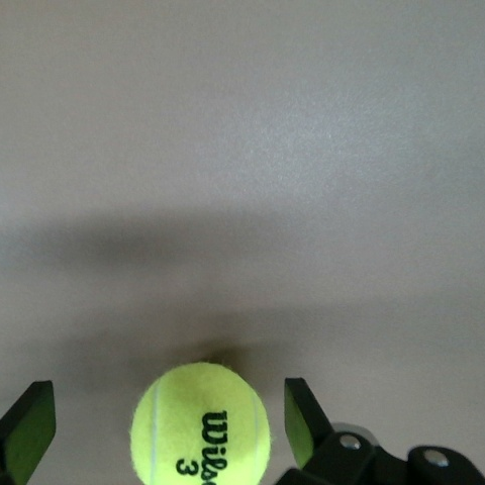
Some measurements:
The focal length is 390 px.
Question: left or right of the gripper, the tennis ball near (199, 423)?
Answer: Right

